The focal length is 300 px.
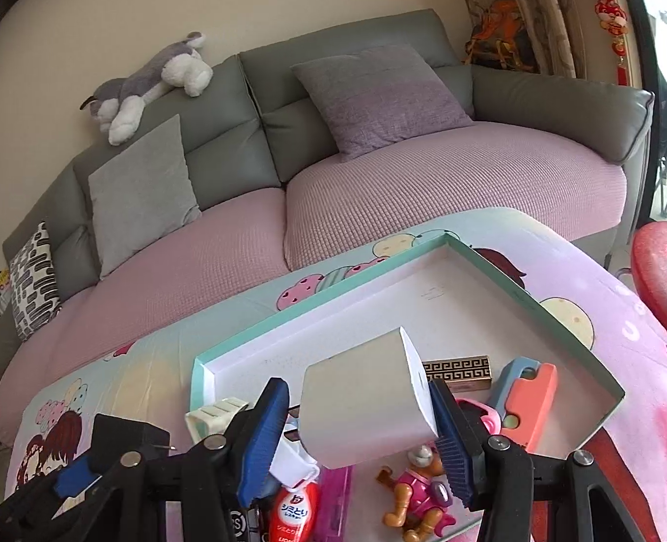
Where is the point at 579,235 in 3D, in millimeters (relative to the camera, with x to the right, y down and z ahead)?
(503, -91, 472)

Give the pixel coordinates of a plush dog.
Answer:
(152, 86)

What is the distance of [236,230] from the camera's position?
2.033ft

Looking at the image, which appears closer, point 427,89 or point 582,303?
point 582,303

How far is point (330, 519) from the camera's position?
14.1 cm

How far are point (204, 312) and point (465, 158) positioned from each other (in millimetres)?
542

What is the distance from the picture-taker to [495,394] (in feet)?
0.535

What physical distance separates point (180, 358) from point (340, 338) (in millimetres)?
211

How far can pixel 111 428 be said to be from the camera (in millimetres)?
129

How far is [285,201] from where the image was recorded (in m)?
0.805

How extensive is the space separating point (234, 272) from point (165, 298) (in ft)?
0.486

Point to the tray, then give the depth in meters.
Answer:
(519, 331), 0.208 meters

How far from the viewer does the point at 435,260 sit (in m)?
0.299

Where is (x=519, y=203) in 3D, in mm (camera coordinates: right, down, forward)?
(309, -124, 434)

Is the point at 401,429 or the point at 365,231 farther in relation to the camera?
the point at 365,231

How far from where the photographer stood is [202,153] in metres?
0.865

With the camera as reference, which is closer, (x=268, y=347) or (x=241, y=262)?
(x=268, y=347)

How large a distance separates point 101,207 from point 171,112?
384 mm

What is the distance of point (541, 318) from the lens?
0.623ft

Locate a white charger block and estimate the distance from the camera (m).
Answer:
[363, 400], 0.086 m
